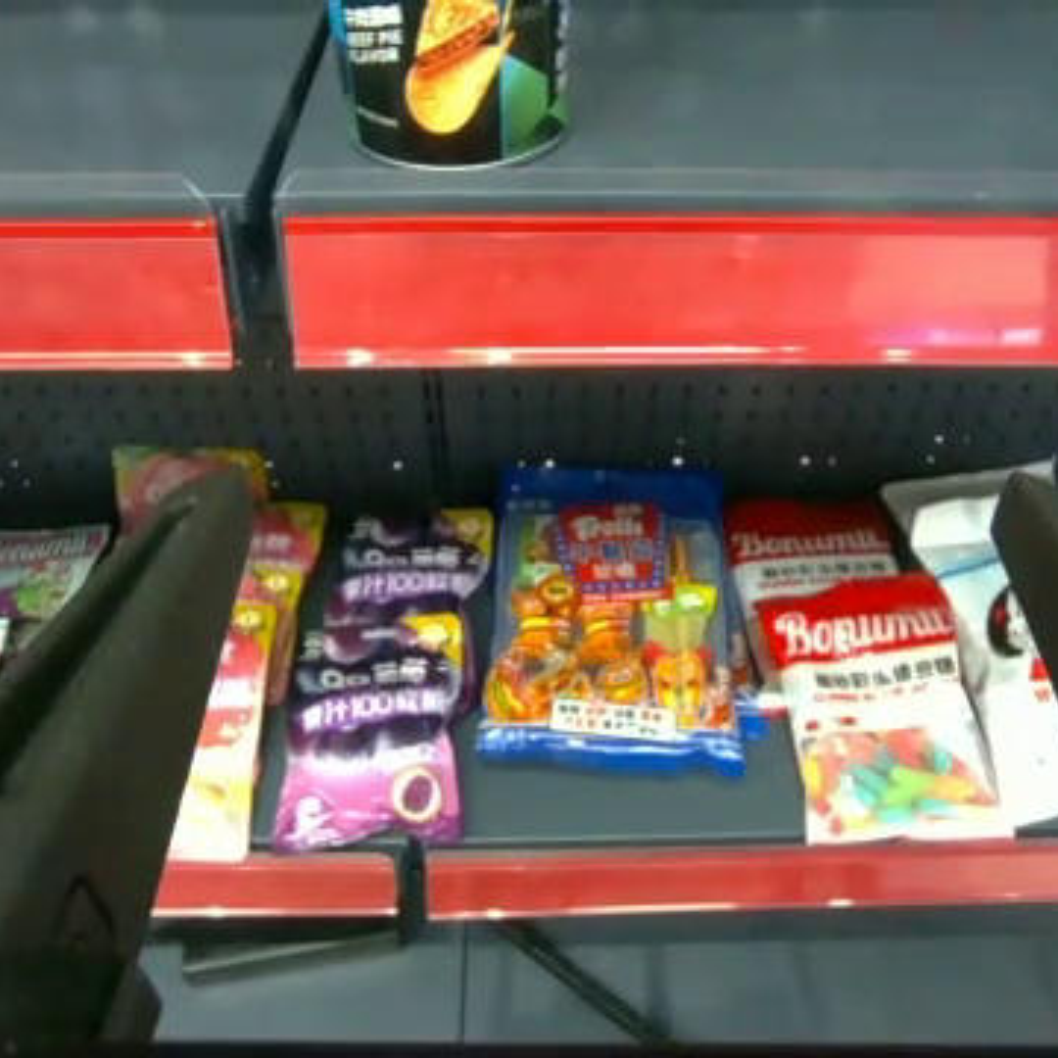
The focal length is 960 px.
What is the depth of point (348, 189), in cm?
25.5
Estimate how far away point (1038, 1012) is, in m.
0.895
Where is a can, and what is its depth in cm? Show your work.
Position in the image: (451, 63)
Edges: (342, 83), (565, 83)
Apparent size = 565 - 342 = 223 px
Real size ≈ 6.1 cm
Depth = focal length · real size / apparent size = 960 · 6.1 / 223 = 26.3 cm
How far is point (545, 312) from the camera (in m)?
0.261
